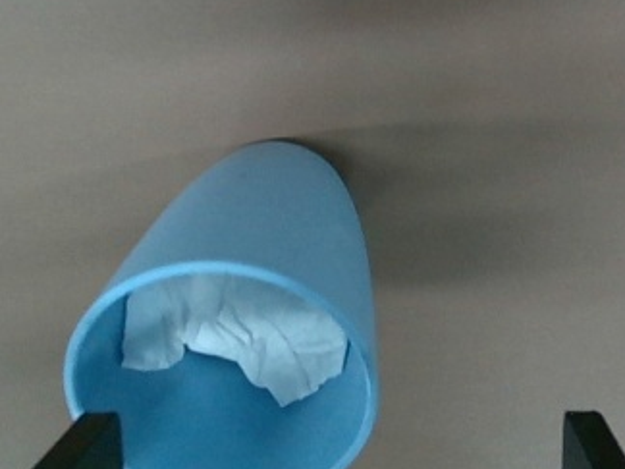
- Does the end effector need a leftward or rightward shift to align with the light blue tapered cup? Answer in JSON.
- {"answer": "left"}
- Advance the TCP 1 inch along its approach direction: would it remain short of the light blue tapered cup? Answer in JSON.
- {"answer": true}
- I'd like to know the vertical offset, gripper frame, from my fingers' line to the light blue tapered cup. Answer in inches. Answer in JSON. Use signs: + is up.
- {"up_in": 1.6}
